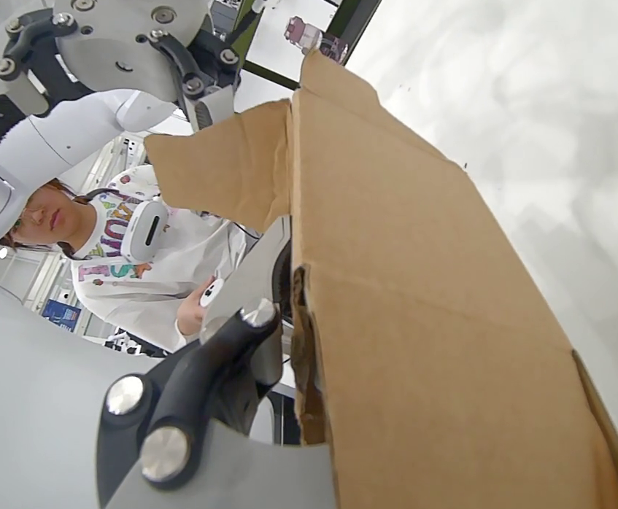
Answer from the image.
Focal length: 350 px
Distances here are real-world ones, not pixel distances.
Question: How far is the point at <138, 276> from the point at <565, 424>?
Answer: Approx. 0.894 m.

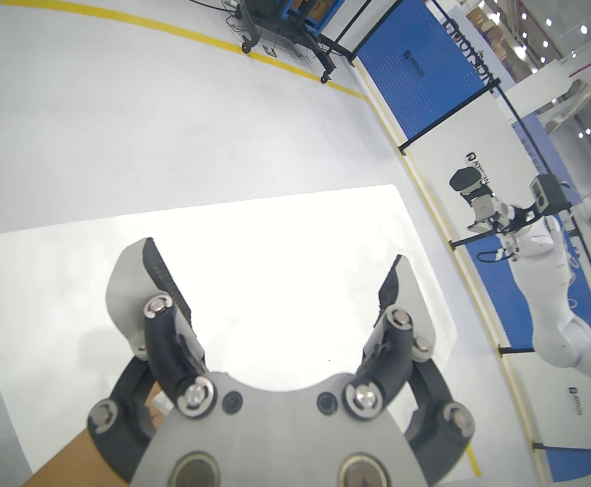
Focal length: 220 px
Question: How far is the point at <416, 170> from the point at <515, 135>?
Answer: Approx. 1.030 m.

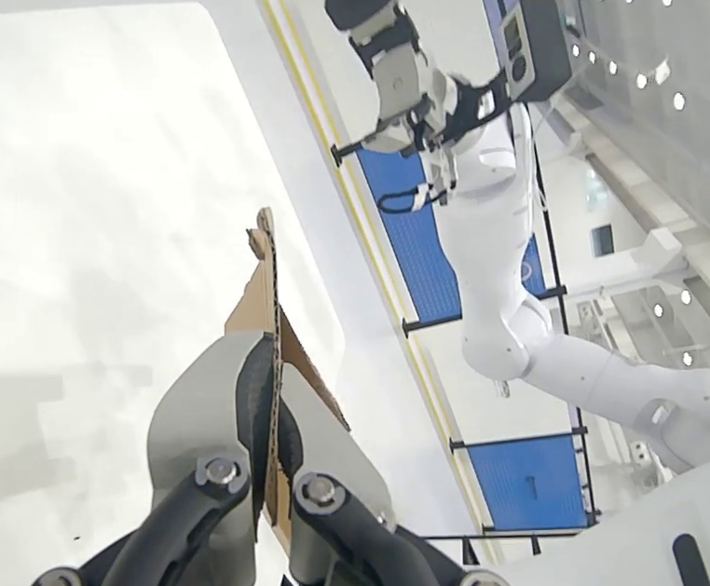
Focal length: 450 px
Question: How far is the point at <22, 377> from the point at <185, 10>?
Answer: Approx. 0.545 m.

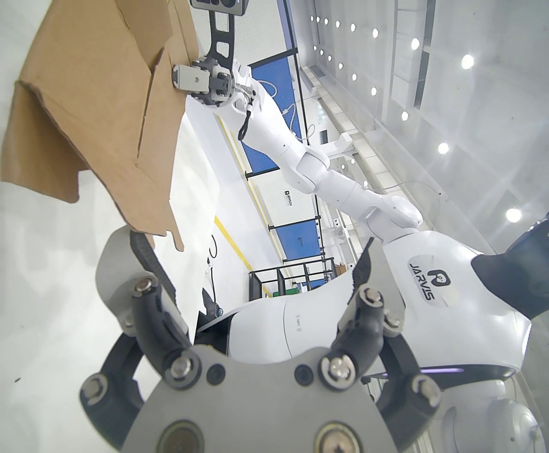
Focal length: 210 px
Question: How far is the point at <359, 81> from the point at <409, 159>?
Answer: Approx. 2.328 m.

